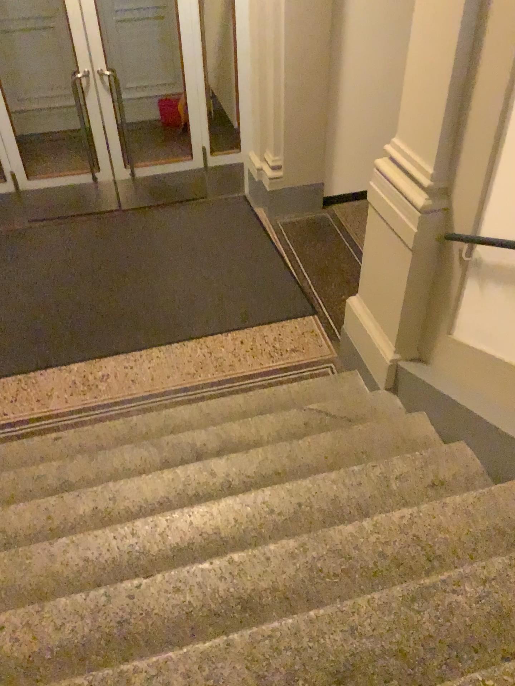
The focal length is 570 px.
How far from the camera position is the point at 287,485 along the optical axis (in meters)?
2.46

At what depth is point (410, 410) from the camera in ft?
9.76

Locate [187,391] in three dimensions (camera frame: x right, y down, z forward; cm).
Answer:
(-43, 35, 361)

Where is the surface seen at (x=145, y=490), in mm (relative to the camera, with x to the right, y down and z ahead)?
(-506, 703, 2588)

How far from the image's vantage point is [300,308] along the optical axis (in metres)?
4.25

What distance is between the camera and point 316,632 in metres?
1.65

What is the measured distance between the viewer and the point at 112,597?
1.90 metres

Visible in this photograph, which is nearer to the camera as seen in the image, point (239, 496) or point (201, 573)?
point (201, 573)

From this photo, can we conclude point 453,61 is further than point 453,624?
Yes

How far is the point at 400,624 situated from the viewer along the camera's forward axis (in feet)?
5.51

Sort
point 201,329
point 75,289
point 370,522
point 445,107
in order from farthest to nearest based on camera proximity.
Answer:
point 75,289 → point 201,329 → point 445,107 → point 370,522

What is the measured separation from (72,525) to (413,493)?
4.66ft

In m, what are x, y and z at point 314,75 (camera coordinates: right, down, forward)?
(0.47, -2.15, 4.70)

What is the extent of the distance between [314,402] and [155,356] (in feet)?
4.09

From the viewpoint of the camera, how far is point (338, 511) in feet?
7.48

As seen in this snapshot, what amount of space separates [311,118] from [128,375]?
276cm

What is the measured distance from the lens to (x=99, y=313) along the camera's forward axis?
4.26 meters

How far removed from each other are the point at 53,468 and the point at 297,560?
148 centimetres

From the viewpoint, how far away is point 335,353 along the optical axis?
3818 millimetres

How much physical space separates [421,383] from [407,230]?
753mm

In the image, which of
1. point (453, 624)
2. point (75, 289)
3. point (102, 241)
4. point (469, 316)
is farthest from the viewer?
point (102, 241)

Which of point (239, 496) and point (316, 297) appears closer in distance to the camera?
point (239, 496)

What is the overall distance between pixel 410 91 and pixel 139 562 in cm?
226
